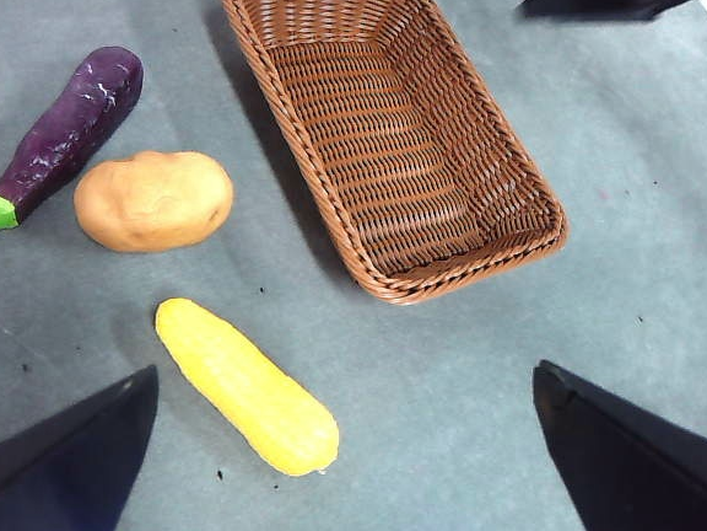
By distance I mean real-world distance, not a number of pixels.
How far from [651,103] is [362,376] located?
21.50 inches

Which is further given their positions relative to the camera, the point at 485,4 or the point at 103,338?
the point at 485,4

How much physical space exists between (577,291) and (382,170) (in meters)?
0.207

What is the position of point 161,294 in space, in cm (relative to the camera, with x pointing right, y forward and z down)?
(-12.5, 36.2, 1.9)

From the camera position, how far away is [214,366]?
1.032 feet

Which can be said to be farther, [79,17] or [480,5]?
[480,5]

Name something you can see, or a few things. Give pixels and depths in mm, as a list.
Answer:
- bumpy yellow vegetable (247, 385): 314 mm
- dark purple eggplant (58, 137): 349 mm
- potato (154, 199): 329 mm

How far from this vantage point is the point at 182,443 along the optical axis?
1.066ft

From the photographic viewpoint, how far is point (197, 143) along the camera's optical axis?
426mm

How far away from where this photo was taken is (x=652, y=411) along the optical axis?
473mm

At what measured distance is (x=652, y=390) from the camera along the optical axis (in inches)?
19.01

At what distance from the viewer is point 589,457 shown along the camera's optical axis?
10.7cm

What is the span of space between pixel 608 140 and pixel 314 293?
411mm

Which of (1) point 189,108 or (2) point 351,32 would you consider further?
(2) point 351,32

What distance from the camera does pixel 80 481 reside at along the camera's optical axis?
9.6cm

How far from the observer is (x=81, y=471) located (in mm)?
96

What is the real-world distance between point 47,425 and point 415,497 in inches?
12.05

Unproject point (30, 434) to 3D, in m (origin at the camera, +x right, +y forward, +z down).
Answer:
(-0.055, 0.094, 0.029)
